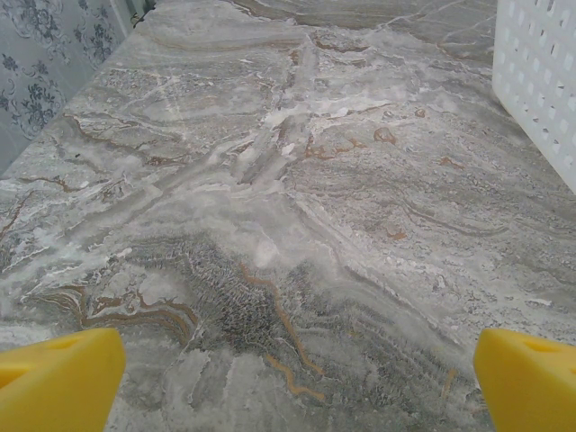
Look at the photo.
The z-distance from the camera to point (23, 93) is 11.9 in.
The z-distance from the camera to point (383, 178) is 7.9 in.
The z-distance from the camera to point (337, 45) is 11.5 in.
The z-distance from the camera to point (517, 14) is 7.2 in.
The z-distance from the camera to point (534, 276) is 6.2 in.
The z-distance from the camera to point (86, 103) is 10.4 in.
